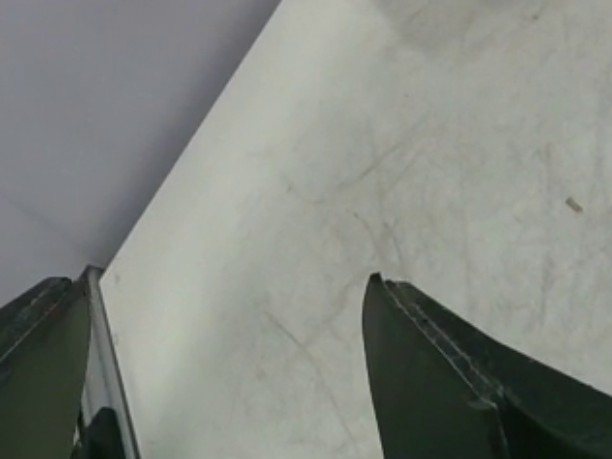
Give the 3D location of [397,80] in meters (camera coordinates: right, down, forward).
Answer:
(0.060, -0.099, 0.507)

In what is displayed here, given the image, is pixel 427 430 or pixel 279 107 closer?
pixel 427 430

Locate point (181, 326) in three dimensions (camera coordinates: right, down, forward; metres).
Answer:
(-0.101, 0.078, 0.613)

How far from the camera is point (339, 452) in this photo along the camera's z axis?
1.413 ft

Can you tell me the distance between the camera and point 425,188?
1.485 ft

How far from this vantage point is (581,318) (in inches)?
13.77

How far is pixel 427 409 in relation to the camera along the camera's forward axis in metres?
0.105

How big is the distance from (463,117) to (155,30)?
344 millimetres

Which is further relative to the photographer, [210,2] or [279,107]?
[210,2]

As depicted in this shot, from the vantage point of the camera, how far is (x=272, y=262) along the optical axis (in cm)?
54.4

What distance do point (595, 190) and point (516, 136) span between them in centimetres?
6.2

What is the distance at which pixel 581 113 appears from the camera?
15.24 inches

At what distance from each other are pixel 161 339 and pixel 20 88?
261 millimetres

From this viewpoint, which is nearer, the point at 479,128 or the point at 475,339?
the point at 475,339

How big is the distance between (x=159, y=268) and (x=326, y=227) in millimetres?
222

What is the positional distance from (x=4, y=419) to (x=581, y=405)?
6.7 cm

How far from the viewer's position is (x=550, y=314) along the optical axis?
362 mm

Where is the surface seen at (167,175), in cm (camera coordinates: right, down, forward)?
(-14.1, -5.5, 76.6)

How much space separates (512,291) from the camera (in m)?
0.382

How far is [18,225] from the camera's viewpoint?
737 millimetres

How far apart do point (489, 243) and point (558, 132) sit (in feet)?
0.214

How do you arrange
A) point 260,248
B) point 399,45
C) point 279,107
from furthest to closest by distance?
point 279,107 → point 260,248 → point 399,45

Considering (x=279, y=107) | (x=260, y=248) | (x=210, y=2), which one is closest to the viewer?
(x=260, y=248)
